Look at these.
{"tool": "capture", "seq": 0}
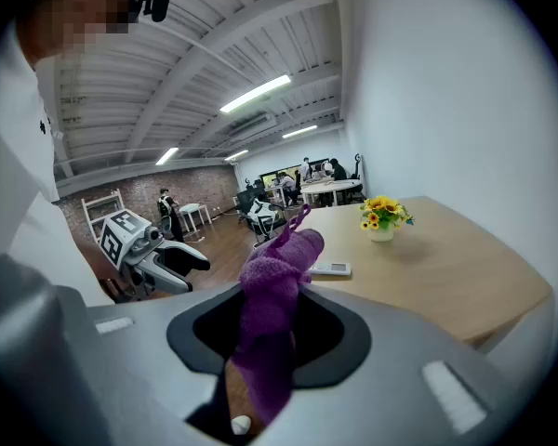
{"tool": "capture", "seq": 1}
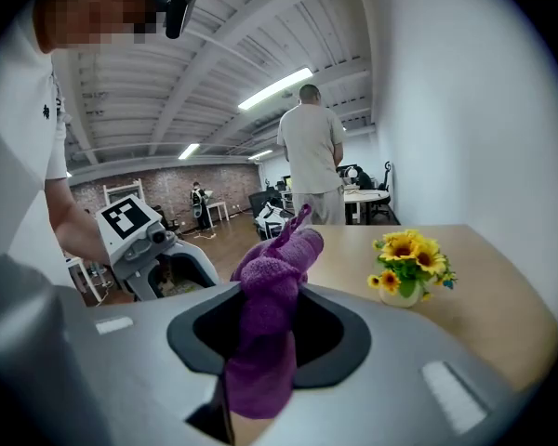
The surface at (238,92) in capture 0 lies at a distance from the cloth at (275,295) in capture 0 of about 10.7ft.
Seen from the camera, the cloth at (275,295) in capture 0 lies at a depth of 0.3ft.
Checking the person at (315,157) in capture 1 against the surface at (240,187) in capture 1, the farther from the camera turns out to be the surface at (240,187) in capture 1.
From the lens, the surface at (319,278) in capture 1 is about 1.4ft away.
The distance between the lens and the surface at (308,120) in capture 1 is 3.0ft.
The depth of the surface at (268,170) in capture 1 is 17.5ft.
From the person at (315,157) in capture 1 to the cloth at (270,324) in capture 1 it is 3.6ft.
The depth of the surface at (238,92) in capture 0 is 6.5ft.
